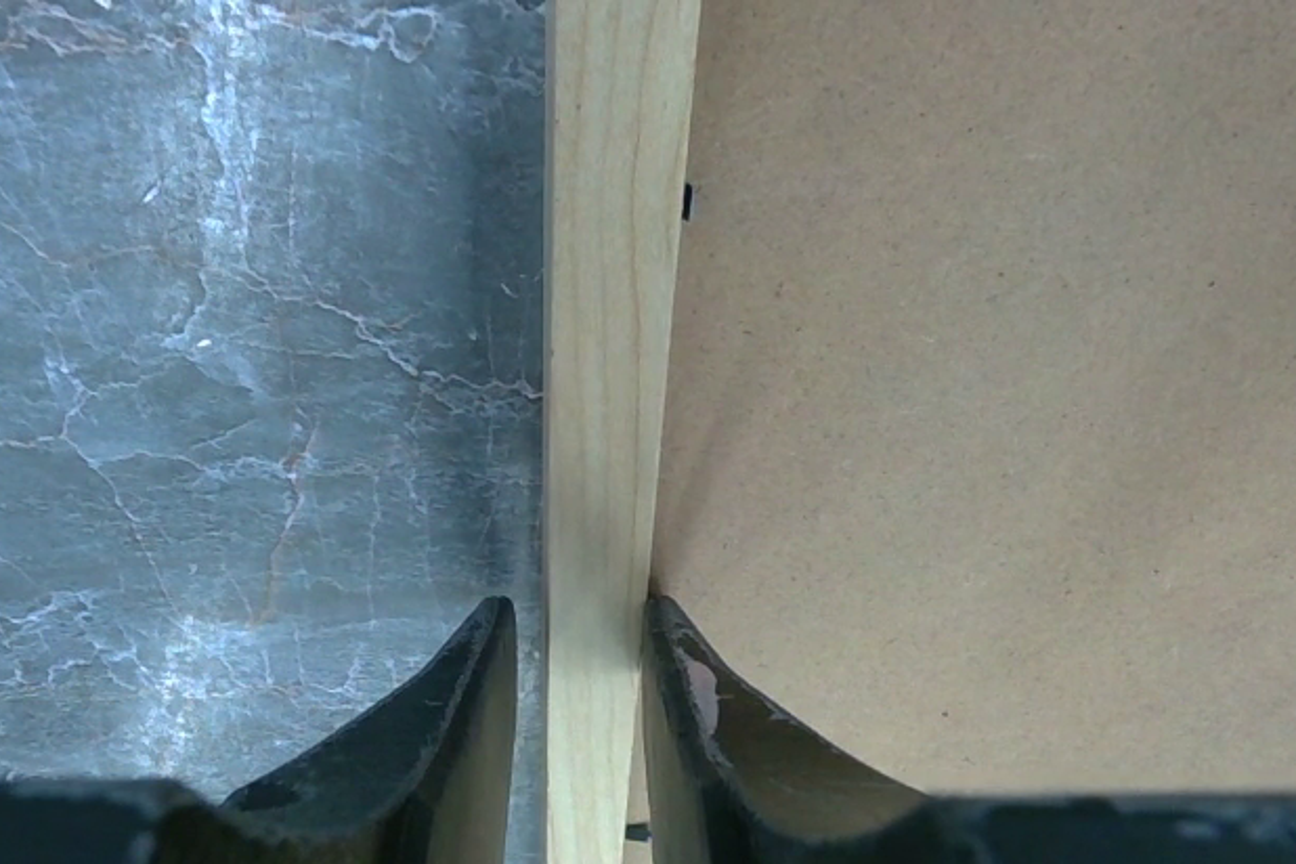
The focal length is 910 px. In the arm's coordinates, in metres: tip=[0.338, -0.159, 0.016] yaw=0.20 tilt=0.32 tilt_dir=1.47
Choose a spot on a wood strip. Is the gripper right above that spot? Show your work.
Wood strip: at (619, 40)
Spot straight below the gripper: (573, 610)
Error right in the image ~ 0.005 m
Error up in the image ~ 0.086 m
Image right, in the arm's axes = (cos(yaw), sin(yaw)) = (cos(0.20), sin(0.20)) = (0.980, 0.199)
Image up, in the arm's axes = (-sin(yaw), cos(yaw)) = (-0.199, 0.980)
Move = error right * image right + error up * image up = 0.005 * (0.980, 0.199) + 0.086 * (-0.199, 0.980) = (-0.012, 0.085) m
New position = tip + move = (0.338, -0.159) + (-0.012, 0.085) = (0.326, -0.074) m
Distance to move = sqrt((-0.012)**2 + 0.085**2) = 0.086 m
Lined up (within 0.02 m)? 0.086 >= 0.02, so no
